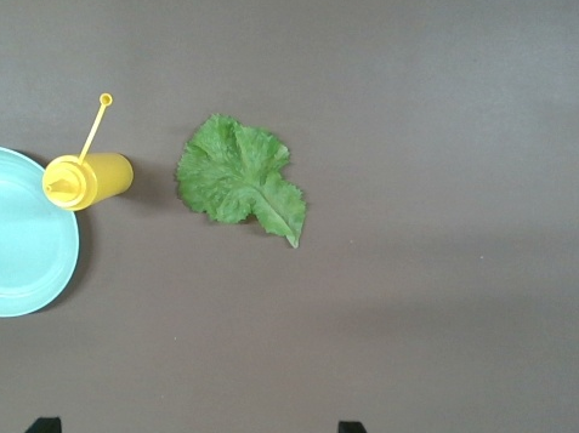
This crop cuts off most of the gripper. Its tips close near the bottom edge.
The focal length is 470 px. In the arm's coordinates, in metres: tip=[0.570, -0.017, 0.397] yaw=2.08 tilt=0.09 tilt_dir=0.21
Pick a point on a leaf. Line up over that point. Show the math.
Leaf: at (230, 180)
Going straight down, the gripper lands at: (231, 242)
Gap right in the image ≈ -0.001 m
Gap up in the image ≈ 0.073 m
Image right, in the arm's axes = (cos(yaw), sin(yaw)) = (cos(2.08), sin(2.08)) = (-0.487, 0.873)
Image up, in the arm's axes = (-sin(yaw), cos(yaw)) = (-0.873, -0.487)
Move = gap right * image right + gap up * image up = -0.001 * (-0.487, 0.873) + 0.073 * (-0.873, -0.487) = (-0.063, -0.036) m
Target = tip + move = (0.570, -0.017) + (-0.063, -0.036) = (0.507, -0.053) m
Length of the move = sqrt((-0.063)^2 + (-0.036)^2) = 0.073 m
Already lined up (within 0.02 m)? 0.073 >= 0.02, so no
